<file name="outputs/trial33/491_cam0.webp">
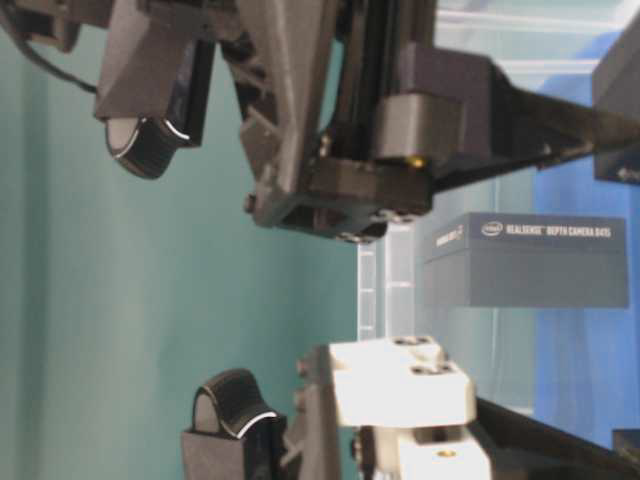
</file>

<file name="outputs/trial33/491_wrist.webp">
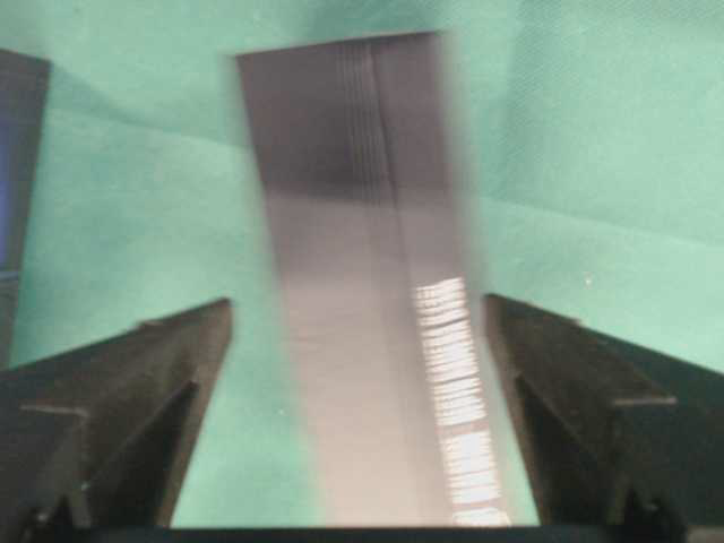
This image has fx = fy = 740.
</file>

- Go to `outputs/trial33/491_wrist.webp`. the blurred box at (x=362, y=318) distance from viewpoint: 18.2 cm
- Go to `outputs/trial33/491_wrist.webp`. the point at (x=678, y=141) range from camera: 24.9 cm
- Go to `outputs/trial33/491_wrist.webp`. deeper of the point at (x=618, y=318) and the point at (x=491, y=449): the point at (x=618, y=318)
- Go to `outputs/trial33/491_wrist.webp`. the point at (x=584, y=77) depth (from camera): 24.7 cm
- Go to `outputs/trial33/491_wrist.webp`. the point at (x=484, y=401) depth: 18.6 cm
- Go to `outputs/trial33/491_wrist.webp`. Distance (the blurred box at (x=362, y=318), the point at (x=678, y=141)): 13.9 cm
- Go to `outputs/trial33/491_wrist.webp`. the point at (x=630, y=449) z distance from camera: 8.7 cm
